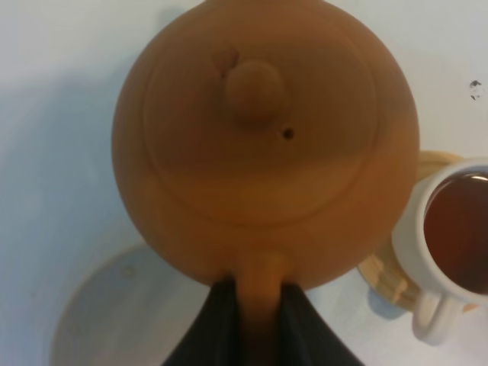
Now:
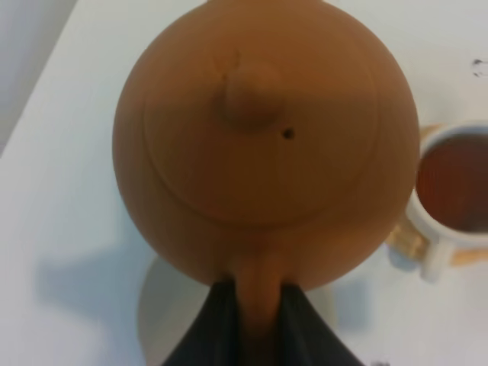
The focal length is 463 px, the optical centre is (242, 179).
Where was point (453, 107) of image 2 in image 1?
[447, 132]
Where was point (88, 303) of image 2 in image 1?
out of view
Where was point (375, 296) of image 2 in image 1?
[349, 344]
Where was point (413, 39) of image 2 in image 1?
[410, 47]
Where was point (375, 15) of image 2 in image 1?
[369, 12]
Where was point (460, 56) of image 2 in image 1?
[459, 74]
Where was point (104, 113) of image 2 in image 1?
[16, 84]
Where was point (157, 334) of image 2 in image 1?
out of view
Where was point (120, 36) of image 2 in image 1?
out of view
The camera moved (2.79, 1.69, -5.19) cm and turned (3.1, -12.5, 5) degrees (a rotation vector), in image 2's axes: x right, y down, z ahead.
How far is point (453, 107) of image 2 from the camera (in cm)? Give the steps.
Match in image 1: (447, 132)
Lens distortion: small
With the camera's turn undone = (447, 132) rotated by (-3.1, 12.5, -5) degrees = (577, 128)
Parallax in x = 577 - 453 = 124 px
Pixels from centre = 577 - 242 = 335 px
Depth = (focal length * move right - pixels from centre * move ahead) / parallax = (463 * 2.79 - 335 * (-5.19)) / 124 = (1291.77 - (-1738.65)) / 124 = 3030.42 / 124 = 24.4 cm
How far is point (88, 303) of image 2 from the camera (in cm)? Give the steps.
Match in image 1: out of view, so can't triangulate
Estimated depth: about 27.9 cm
